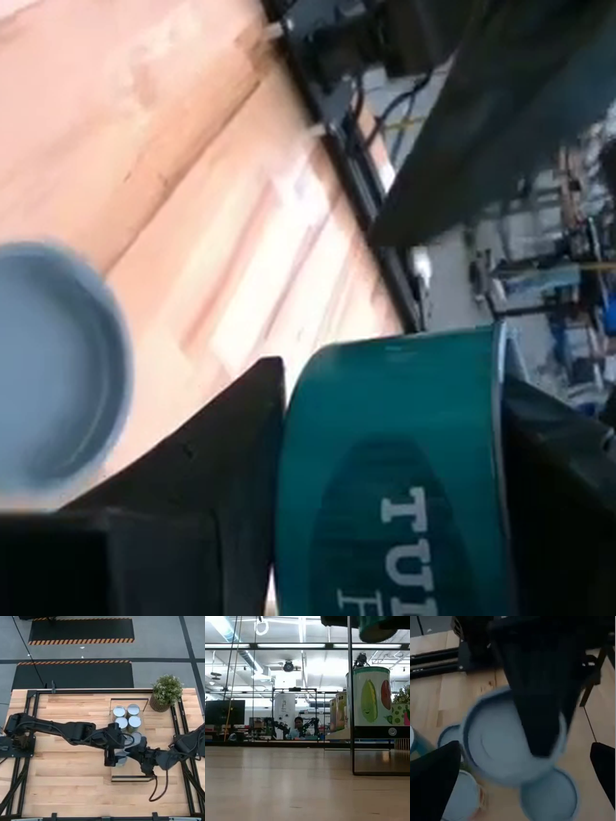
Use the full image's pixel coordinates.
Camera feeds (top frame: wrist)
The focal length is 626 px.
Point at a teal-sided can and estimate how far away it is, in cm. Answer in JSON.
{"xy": [389, 482], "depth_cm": 8.1}
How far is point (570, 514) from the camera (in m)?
0.066
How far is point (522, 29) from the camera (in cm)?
11.6
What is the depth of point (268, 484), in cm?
8.5
